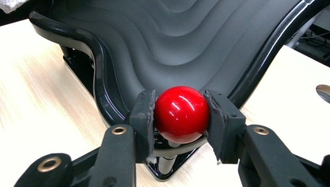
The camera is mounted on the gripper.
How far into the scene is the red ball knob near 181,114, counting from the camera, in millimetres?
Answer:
I'd estimate 84 millimetres.
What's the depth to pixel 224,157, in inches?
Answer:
I'd estimate 3.0 inches.
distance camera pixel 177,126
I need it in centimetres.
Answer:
Close to 8.4 centimetres.
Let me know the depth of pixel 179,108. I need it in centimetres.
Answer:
Pixel 179,108 sits about 8.5 centimetres away.
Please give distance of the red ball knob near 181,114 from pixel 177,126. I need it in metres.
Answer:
Looks like 0.006 metres.
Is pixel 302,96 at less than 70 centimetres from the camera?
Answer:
Yes.
